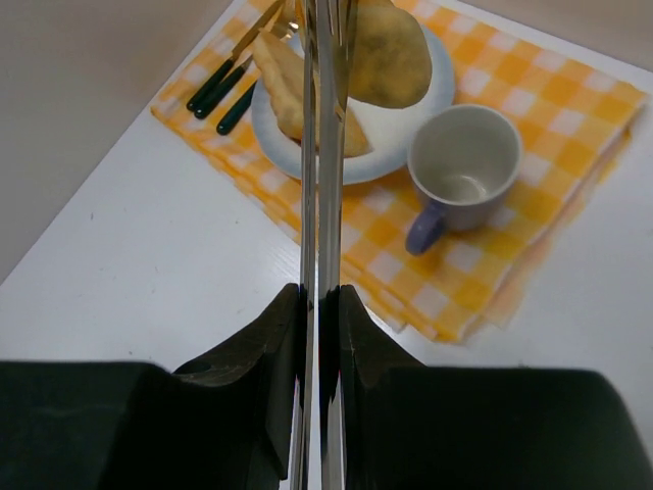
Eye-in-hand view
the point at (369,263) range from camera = 37.9cm.
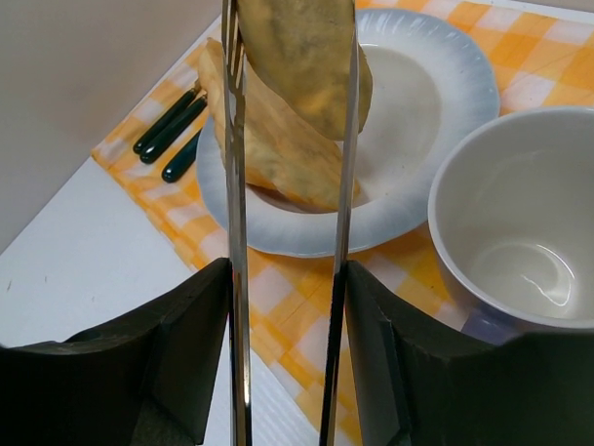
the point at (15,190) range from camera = 38.0cm.
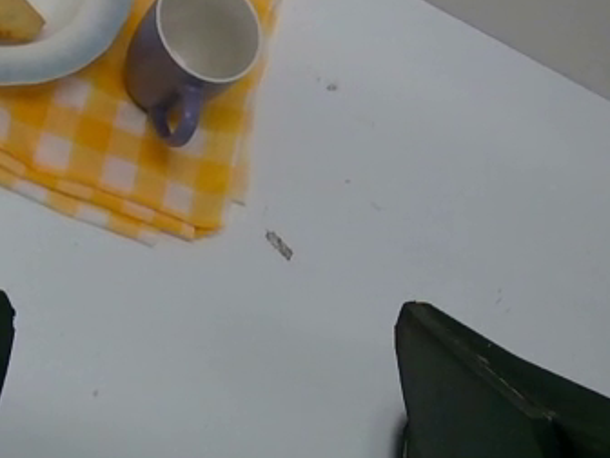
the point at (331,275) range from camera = 63.4cm.
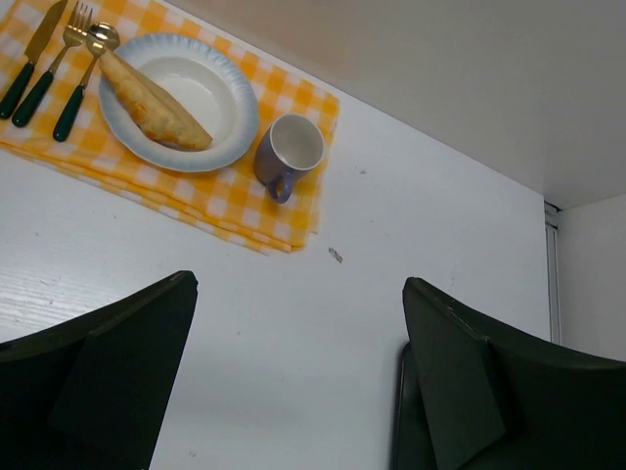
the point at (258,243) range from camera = 56.0cm.
